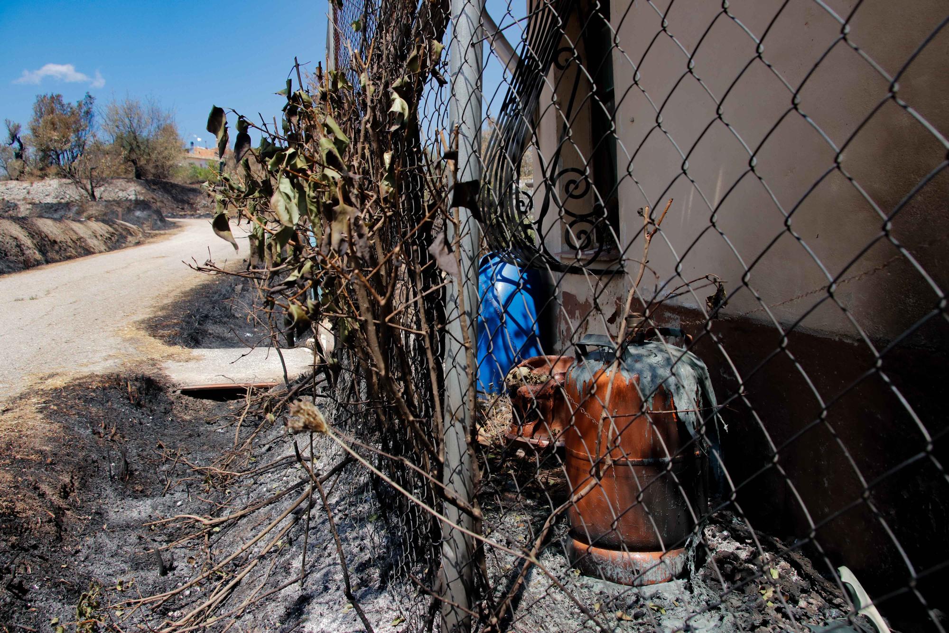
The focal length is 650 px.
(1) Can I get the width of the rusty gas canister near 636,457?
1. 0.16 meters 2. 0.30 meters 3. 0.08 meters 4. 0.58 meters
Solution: 2
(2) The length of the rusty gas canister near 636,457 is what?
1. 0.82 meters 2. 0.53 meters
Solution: 2
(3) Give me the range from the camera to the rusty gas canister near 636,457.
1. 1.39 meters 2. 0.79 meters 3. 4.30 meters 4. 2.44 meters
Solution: 1
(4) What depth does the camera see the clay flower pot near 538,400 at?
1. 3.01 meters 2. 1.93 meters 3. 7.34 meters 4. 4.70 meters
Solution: 2
